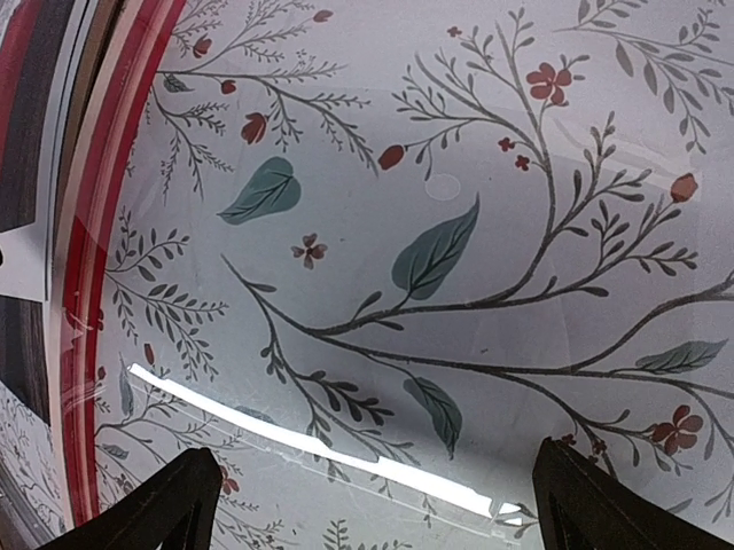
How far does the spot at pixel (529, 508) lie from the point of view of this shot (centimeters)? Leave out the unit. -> 9.7
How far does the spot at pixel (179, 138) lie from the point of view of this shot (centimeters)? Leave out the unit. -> 14.0
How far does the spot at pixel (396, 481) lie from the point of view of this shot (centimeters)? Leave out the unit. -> 11.2
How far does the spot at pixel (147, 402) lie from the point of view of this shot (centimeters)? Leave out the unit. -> 15.2
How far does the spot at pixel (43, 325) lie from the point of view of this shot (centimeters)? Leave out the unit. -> 18.3
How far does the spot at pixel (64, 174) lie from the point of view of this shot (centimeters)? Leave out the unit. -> 16.8
